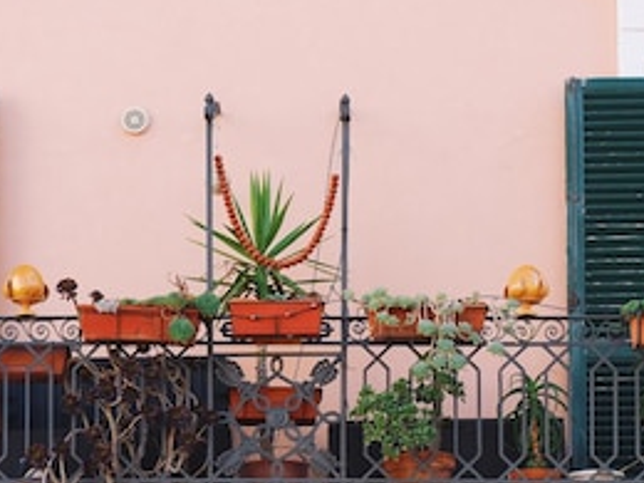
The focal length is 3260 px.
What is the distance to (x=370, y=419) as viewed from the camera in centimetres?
1250

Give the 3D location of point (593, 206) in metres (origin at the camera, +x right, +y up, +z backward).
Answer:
(1.09, 0.14, -13.13)

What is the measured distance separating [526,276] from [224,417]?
1.29 metres

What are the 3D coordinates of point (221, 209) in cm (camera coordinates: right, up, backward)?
(-41, 13, -1326)

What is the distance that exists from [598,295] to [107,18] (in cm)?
231

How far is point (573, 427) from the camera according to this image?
1289cm

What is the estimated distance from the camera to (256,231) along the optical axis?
12.8 meters

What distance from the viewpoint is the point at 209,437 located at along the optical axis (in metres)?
12.4

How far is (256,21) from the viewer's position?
44.1 feet

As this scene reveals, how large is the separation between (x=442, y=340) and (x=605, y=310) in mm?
870

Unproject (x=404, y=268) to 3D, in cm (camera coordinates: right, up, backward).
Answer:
(34, -11, -1330)

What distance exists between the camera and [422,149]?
1336cm

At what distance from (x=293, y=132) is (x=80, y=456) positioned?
5.57ft

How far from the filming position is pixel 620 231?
43.1 feet

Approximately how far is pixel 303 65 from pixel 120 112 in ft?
2.55

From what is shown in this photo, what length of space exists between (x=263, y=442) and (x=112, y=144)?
1.56 meters

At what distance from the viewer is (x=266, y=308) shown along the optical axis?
1239 centimetres

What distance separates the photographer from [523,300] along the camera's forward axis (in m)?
12.6
